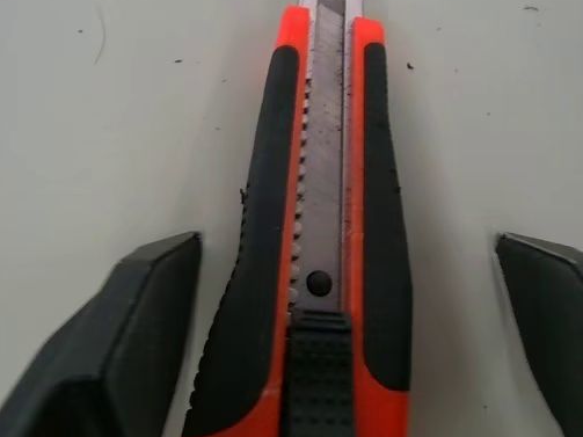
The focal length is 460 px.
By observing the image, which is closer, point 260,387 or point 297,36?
point 260,387

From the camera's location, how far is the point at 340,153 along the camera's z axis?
10.1cm

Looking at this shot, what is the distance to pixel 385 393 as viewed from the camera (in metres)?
0.07

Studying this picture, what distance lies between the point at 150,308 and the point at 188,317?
0.02m

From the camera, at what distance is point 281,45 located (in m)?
0.11

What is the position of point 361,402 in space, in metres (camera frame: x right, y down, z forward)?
(0.011, 0.029, 0.070)

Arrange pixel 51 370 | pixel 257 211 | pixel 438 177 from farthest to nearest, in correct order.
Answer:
pixel 438 177, pixel 257 211, pixel 51 370

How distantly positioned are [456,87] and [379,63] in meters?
0.03

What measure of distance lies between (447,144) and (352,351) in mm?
61

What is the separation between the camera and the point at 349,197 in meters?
0.09

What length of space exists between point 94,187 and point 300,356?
0.06 metres

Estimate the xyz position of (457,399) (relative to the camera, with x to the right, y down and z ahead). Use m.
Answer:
(0.032, 0.035, 0.085)

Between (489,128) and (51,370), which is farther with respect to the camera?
(489,128)

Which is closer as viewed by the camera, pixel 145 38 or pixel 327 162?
pixel 327 162

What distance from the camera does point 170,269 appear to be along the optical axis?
3.29 inches

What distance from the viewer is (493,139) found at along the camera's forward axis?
0.11 m

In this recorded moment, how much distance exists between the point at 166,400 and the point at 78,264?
3.5 cm

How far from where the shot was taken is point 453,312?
9.3 centimetres

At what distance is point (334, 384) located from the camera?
7.1 cm

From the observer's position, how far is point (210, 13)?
128mm

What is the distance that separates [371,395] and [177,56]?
97 mm

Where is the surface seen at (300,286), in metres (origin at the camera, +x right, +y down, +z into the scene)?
(0.002, 0.013, 0.087)

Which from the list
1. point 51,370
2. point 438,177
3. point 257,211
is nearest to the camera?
point 51,370
